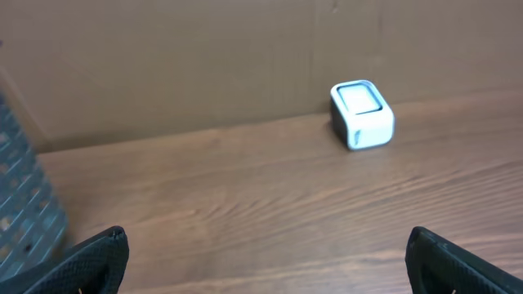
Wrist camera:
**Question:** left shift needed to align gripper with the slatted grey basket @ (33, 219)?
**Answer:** yes

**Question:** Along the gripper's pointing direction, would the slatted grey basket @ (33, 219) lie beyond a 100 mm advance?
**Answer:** yes

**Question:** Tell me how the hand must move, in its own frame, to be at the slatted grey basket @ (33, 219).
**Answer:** left 268 mm, down 139 mm, forward 168 mm

